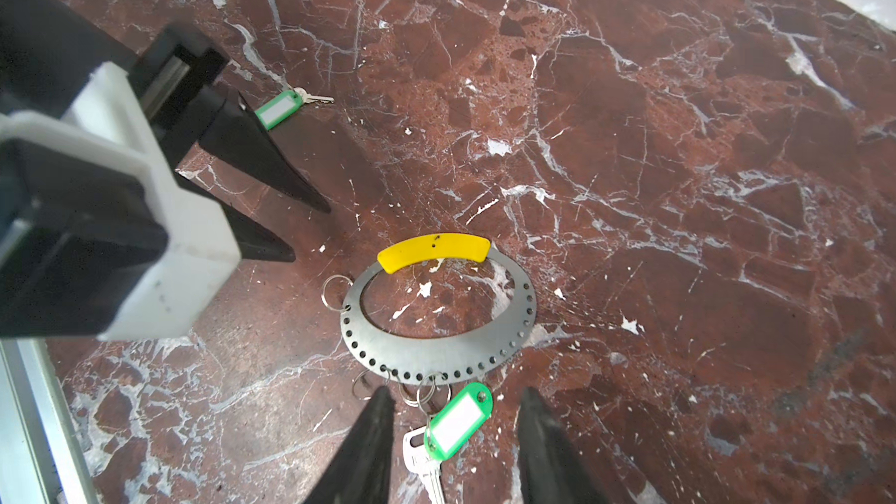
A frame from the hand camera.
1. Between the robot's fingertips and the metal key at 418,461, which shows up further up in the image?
the robot's fingertips
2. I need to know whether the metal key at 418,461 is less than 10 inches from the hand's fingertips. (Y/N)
Y
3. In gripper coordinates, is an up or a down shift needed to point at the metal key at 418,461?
down
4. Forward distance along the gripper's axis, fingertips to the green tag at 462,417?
approximately 6.9 centimeters
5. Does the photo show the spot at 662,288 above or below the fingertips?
above
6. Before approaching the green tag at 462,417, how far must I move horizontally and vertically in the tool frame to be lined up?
right by 0.8 centimeters, down by 11.2 centimeters
